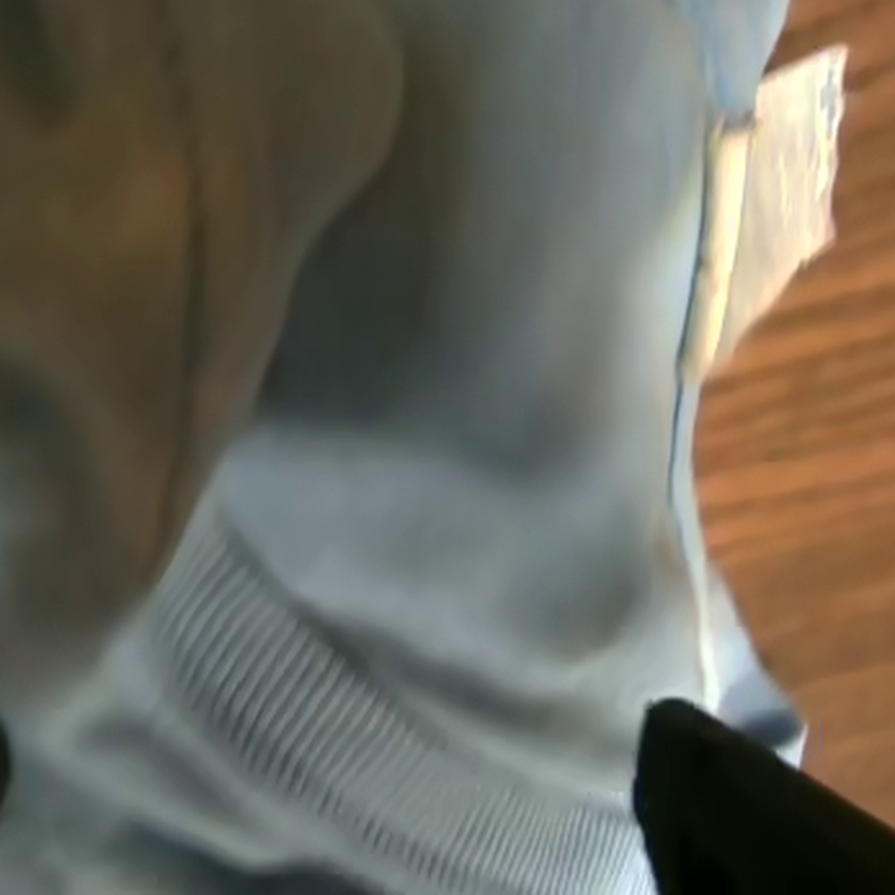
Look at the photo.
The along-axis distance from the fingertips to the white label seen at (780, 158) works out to 5.0 cm.
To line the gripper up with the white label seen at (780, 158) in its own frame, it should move 6.4 cm to the right and 5.6 cm up.
